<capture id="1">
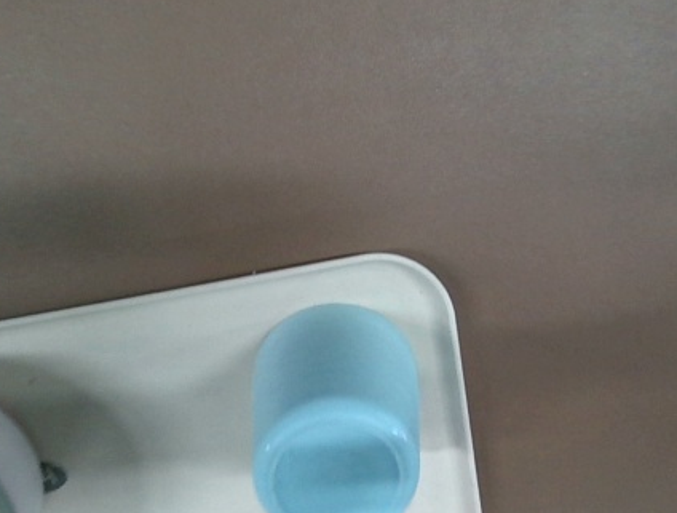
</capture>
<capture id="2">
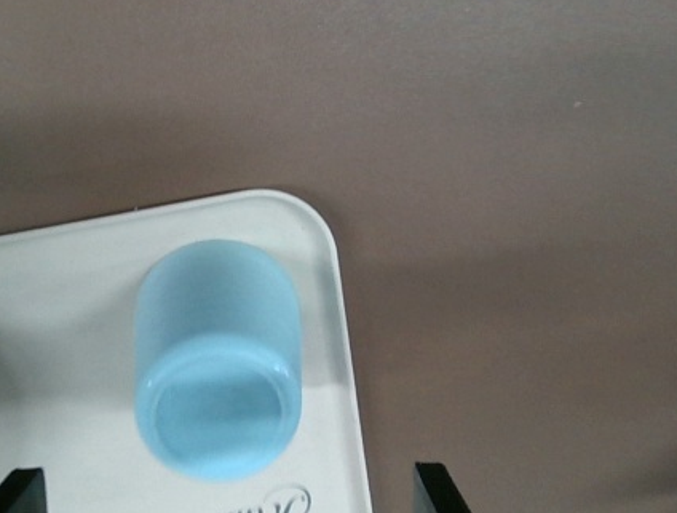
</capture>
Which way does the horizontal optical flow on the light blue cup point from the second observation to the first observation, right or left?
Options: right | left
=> right
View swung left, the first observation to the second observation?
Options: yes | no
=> no
